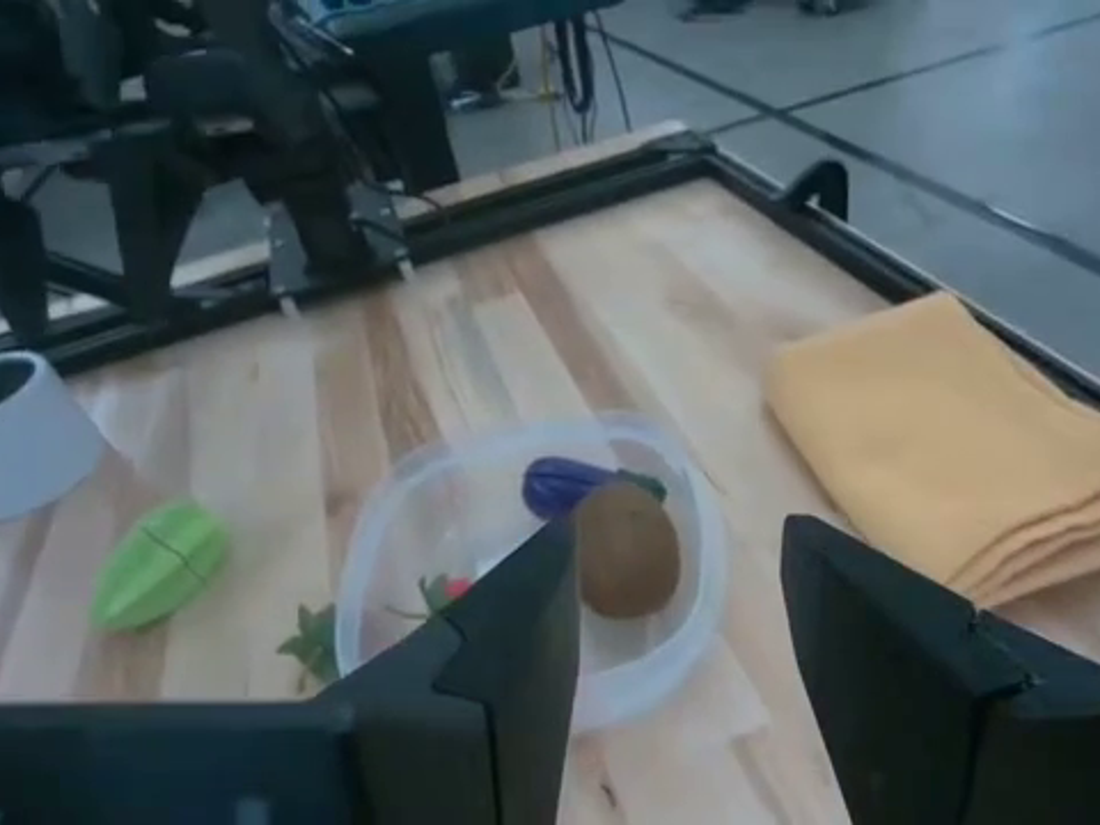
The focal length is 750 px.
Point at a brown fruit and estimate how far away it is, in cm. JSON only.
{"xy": [626, 541], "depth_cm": 32.7}
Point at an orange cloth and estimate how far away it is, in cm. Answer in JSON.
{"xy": [993, 482], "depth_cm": 34.5}
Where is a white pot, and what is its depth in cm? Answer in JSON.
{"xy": [10, 457], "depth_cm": 47.5}
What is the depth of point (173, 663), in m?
0.379
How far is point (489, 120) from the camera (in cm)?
379.7
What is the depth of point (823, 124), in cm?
319.1
